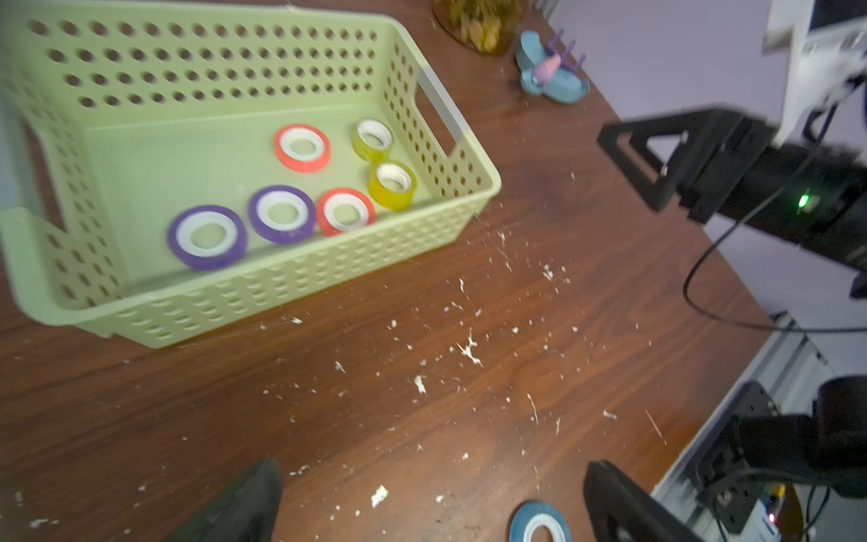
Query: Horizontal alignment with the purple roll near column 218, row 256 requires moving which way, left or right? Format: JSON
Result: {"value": "left"}
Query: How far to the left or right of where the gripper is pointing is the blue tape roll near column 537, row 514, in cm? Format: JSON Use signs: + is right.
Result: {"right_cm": 8.5}
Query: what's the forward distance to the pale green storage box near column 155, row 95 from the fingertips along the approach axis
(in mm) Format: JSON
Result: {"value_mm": 238}
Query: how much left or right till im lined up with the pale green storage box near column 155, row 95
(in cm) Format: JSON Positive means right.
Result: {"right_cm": -23.6}
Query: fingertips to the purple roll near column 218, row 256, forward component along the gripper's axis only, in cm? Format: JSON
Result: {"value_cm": 16.5}
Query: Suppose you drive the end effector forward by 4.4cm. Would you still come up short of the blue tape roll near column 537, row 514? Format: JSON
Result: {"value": true}
